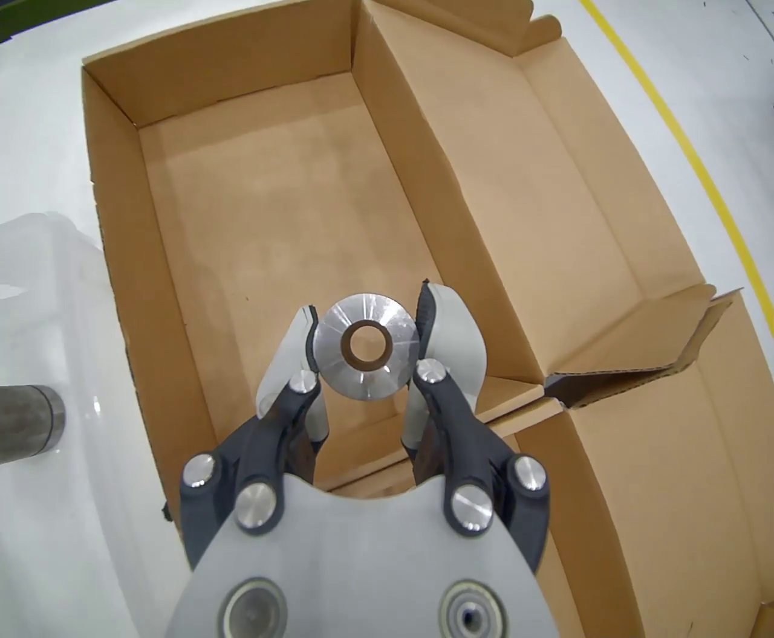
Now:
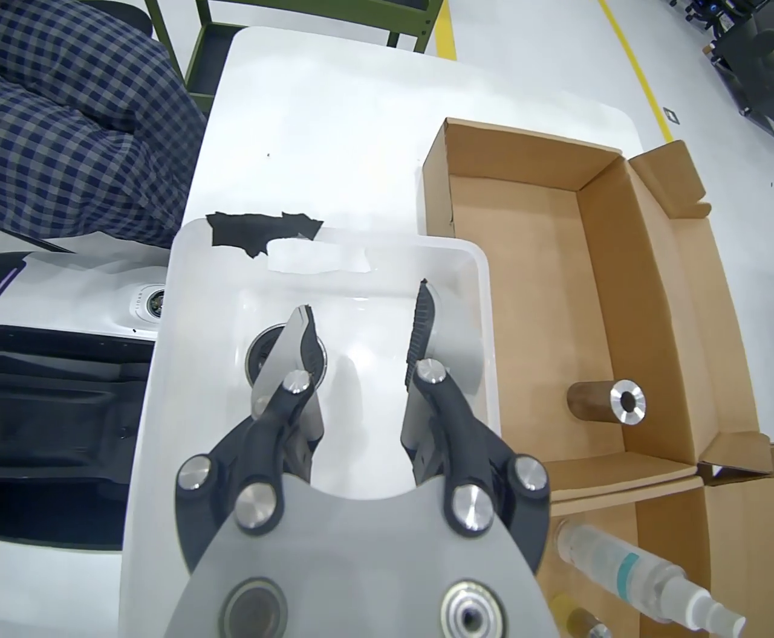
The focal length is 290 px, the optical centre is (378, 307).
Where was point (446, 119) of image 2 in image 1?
[82, 62]
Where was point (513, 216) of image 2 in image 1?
[264, 136]
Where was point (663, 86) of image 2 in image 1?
out of view
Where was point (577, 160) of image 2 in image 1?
[303, 27]
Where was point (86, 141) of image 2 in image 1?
out of view
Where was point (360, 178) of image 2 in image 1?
[66, 172]
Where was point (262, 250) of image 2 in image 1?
out of view
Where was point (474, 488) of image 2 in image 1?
on the gripper
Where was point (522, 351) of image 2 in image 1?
[305, 302]
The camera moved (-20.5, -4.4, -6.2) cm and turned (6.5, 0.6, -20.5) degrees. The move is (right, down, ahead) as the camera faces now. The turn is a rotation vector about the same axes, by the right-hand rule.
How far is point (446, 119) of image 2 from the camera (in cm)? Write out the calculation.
Match in image 1: (82, 62)
Lens distortion: too large to triangulate
Estimated depth ~ 26.2 cm
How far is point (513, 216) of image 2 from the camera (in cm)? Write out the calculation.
Match in image 1: (264, 136)
Lens distortion: small
Without the rotation = (264, 136) rotated by (-6.5, -0.6, 20.5) degrees = (325, 150)
Parallax in x = 325 - 513 = -188 px
Pixels from centre = 325 - 378 = -53 px
Depth = (focal length * move right - pixels from centre * move ahead) / parallax = (290 * (-20.5) - (-53) * (-6.2)) / (-188) = (-5945 - 328.6) / (-188) = -6273.6 / (-188) = 33.4 cm
